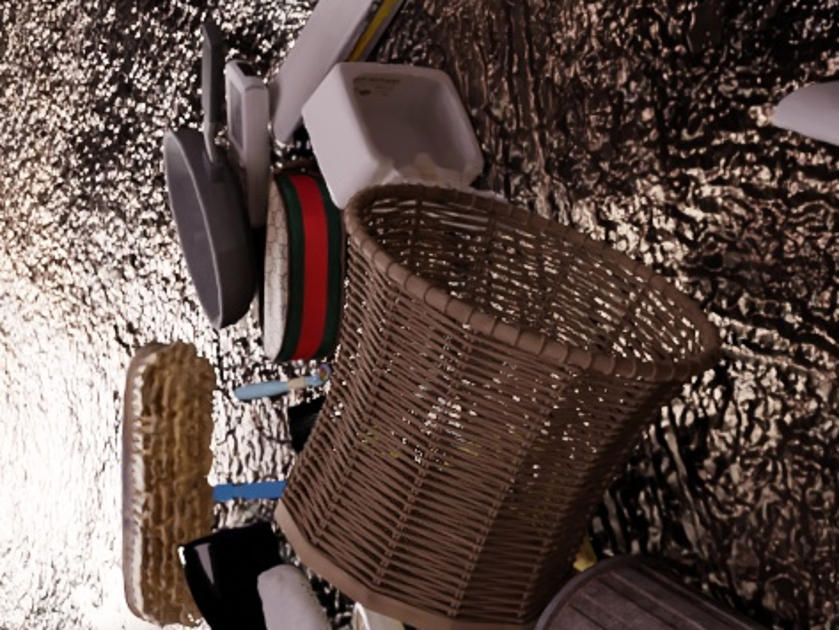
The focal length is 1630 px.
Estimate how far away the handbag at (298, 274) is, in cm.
134.0
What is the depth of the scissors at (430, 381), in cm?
116.6
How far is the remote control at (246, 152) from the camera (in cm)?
138.3
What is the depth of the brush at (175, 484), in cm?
151.9
